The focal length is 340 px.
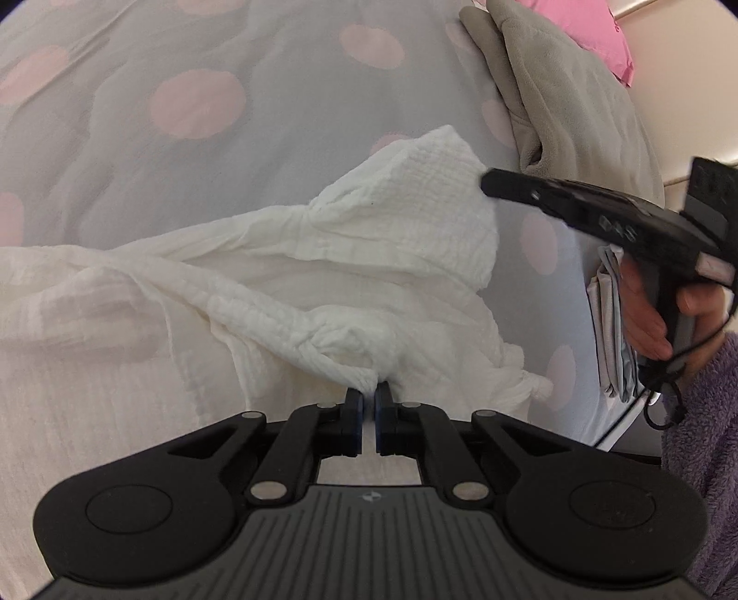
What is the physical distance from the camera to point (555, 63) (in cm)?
32.2

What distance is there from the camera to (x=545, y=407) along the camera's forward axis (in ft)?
1.058

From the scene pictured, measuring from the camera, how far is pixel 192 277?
159mm

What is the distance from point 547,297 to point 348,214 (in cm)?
25.6

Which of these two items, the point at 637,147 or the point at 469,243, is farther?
the point at 637,147

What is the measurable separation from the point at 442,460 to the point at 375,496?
1.8 centimetres

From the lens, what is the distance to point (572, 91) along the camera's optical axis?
1.103 ft

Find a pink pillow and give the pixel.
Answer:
(595,33)

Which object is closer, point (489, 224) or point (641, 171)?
point (489, 224)

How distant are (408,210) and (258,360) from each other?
0.378 ft

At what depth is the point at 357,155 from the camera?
0.250m

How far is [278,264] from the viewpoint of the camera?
7.57 inches

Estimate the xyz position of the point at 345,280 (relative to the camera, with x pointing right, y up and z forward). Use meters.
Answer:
(-0.013, 0.017, 0.193)

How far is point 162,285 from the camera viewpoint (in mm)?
153

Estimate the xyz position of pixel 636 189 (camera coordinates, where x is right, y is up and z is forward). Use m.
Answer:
(0.488, 0.221, 0.464)

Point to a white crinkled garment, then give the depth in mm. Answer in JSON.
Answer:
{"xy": [286, 276], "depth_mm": 194}

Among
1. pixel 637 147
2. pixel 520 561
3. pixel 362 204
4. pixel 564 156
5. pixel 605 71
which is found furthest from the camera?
pixel 637 147

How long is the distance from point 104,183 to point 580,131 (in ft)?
1.680

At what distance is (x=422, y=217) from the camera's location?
191 millimetres
